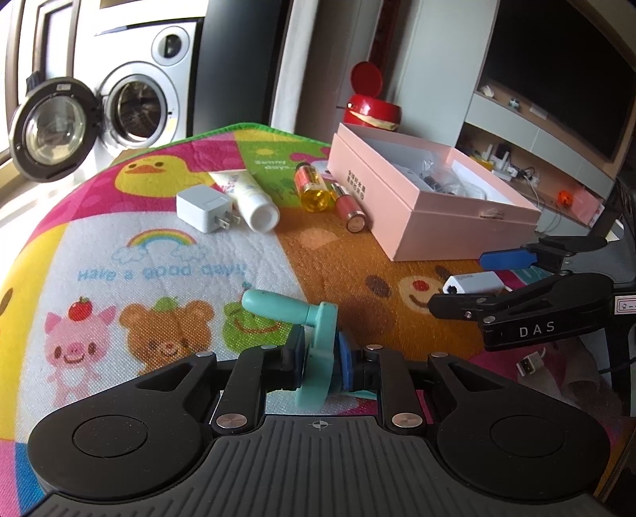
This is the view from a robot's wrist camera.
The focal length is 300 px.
The 3D distance between the colourful cartoon mat at pixel (x=158, y=259) and the pink lipstick-like tube at pixel (x=348, y=209) comes to 0.169 m.
The yellow bottle at pixel (x=313, y=189) lies at roughly 0.275 m from the camera.
The z-distance from the camera to the white tube at pixel (x=249, y=195) is 0.238 m.
The camera sees the colourful cartoon mat at pixel (x=158, y=259) at a depth of 0.191 m.
Along the camera's viewing axis, the loose USB plug at pixel (x=531, y=364) is 0.176 m out.
The range from the camera to the white charger plug at pixel (x=204, y=209) is 0.220 m.
